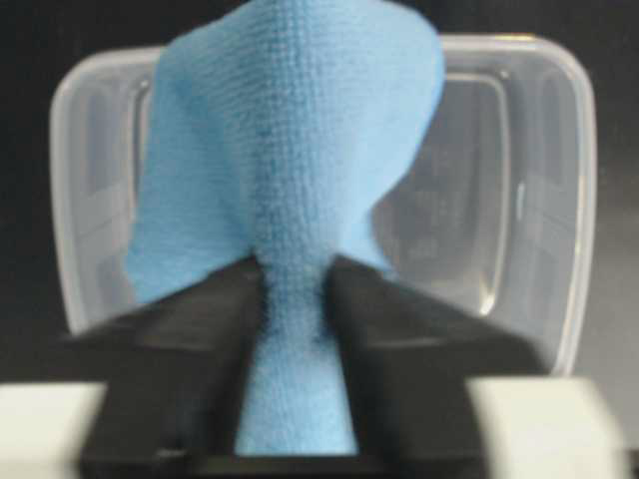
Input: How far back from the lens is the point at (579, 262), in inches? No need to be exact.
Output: 12 in
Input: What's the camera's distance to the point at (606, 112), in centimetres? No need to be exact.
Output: 29 cm
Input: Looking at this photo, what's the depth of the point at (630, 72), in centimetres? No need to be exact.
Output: 29 cm
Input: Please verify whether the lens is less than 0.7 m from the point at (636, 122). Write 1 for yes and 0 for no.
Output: 1
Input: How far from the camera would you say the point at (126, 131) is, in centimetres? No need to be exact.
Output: 29 cm
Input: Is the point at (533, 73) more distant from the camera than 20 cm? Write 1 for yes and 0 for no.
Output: 1
